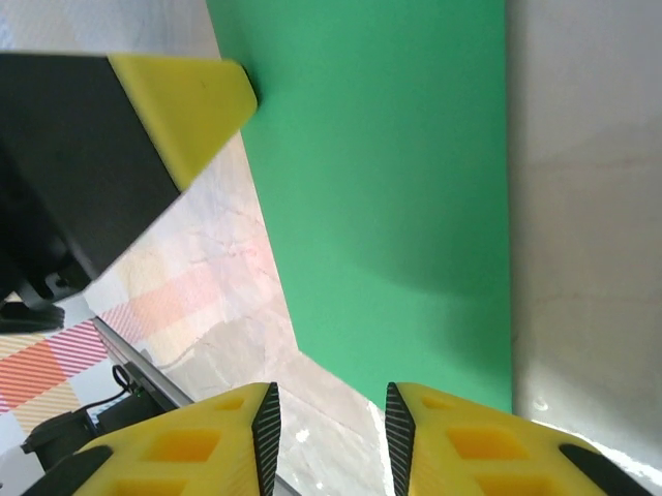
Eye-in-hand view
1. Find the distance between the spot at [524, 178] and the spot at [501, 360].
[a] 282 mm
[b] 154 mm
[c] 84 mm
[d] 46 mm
[d] 46 mm
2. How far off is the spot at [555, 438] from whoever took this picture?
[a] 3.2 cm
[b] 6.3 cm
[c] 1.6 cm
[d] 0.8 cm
[b] 6.3 cm
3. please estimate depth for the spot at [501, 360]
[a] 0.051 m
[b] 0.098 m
[b] 0.098 m
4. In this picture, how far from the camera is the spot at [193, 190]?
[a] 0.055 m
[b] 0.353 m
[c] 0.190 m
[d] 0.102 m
[c] 0.190 m
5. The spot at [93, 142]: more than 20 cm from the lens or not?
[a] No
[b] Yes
[a] No
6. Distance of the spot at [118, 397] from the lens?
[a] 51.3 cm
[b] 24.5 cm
[a] 51.3 cm
